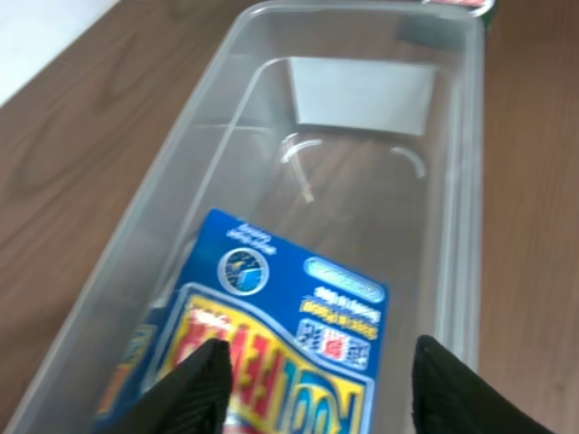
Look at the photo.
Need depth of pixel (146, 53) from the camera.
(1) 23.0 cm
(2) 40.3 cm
2
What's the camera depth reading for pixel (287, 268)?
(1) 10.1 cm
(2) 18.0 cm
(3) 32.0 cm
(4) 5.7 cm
2
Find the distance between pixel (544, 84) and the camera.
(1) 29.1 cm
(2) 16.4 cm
1
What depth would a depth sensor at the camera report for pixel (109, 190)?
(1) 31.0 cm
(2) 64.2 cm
1
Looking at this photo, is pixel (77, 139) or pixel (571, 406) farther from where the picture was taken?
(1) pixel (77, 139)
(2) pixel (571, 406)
1
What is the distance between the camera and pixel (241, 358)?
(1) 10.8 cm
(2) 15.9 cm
2
